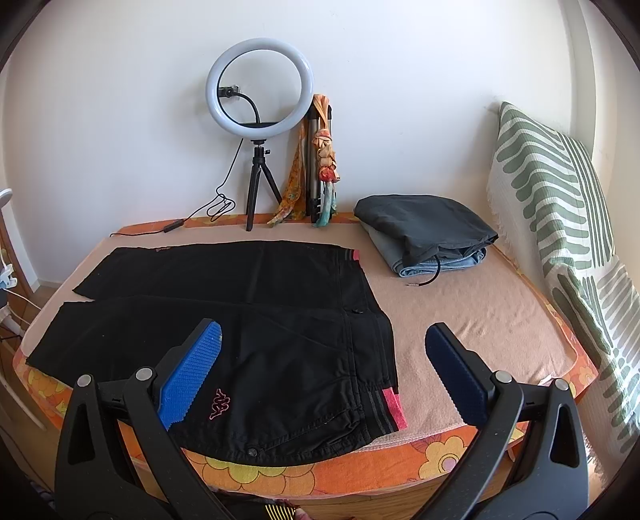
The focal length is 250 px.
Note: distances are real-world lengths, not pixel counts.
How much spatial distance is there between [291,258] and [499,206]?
0.60 meters

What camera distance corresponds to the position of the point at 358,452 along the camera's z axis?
0.19 meters

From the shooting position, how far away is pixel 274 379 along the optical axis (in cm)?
26.1

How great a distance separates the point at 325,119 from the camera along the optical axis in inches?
19.86

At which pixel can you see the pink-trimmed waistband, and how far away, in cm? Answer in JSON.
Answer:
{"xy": [390, 404], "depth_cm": 22.8}

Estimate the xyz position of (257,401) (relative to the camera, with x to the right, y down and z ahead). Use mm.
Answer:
(-72, 164, 235)

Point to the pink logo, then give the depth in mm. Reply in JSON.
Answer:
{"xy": [219, 403], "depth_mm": 227}

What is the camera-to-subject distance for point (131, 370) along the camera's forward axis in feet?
0.76

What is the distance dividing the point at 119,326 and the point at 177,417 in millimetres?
346

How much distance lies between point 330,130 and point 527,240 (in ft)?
1.96

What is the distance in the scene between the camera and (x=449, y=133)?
60.7 centimetres

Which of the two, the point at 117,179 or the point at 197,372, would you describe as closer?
the point at 197,372

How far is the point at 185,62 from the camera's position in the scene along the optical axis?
0.45 meters

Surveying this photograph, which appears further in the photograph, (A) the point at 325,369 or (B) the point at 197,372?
(A) the point at 325,369

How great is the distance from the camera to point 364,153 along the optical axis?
0.64 meters

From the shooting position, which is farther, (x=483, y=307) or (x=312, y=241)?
(x=312, y=241)

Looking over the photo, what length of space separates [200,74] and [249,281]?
57.1cm

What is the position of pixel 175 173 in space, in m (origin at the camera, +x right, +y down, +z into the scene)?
(-0.437, -0.241, 0.626)

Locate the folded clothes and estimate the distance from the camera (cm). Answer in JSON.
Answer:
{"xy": [428, 232], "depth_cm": 44.2}

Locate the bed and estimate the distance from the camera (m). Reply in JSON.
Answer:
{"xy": [480, 320], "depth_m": 0.352}

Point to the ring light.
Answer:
(260, 83)

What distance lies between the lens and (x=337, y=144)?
24.55 inches
